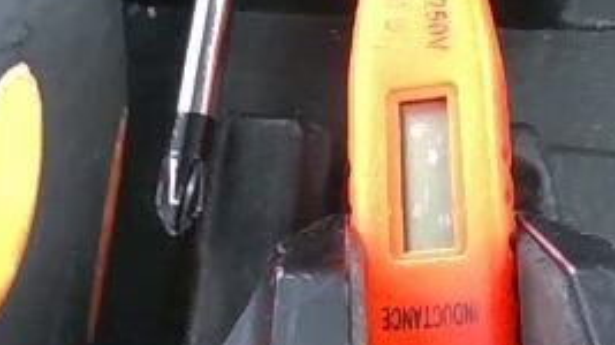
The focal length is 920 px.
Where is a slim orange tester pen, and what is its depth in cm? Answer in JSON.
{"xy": [422, 198], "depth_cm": 9.4}
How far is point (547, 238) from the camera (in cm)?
8.8
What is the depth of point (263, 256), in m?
0.109
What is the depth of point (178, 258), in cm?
11.4
